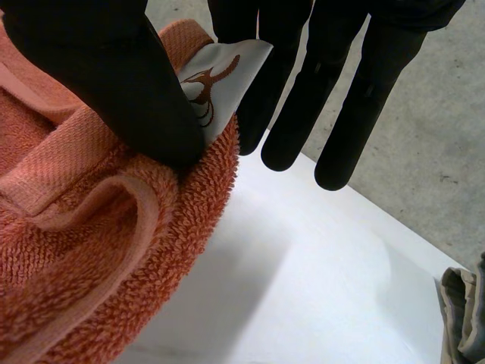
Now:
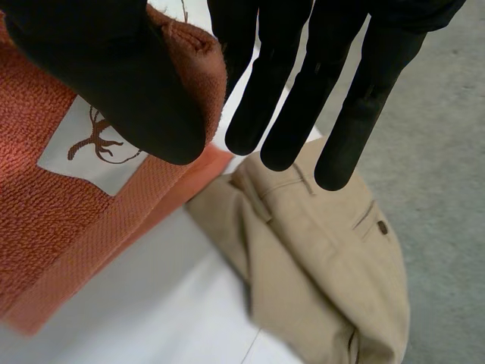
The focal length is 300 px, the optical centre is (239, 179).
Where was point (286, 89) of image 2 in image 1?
[362, 195]
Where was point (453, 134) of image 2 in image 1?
out of view
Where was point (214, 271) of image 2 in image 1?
out of view
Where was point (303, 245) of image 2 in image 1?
out of view
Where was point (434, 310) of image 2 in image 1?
out of view
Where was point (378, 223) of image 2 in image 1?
out of view
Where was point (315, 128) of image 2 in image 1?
[408, 228]
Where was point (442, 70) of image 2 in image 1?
out of view
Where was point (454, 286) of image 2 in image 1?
out of view
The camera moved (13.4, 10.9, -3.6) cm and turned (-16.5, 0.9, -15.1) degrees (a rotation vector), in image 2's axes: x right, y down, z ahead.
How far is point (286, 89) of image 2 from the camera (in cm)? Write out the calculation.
In image 1: (362, 195)
Lens distortion: small
Corrected for the turn = (362, 195) rotated by (16.5, -0.9, 15.1) degrees = (361, 140)
Shift in x = 361 - 286 = 75 px
Pixels from centre = 361 - 239 = 122 px
Depth = (focal length × move right - pixels from centre × move ahead) / shift = (300 × 13.4 - 122 × (-3.6)) / 75 = (4020 - (-439.2)) / 75 = 4459.2 / 75 = 59.5 cm
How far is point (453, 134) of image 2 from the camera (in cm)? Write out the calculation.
In image 1: out of view, so can't triangulate
Depth ≈ 49.8 cm
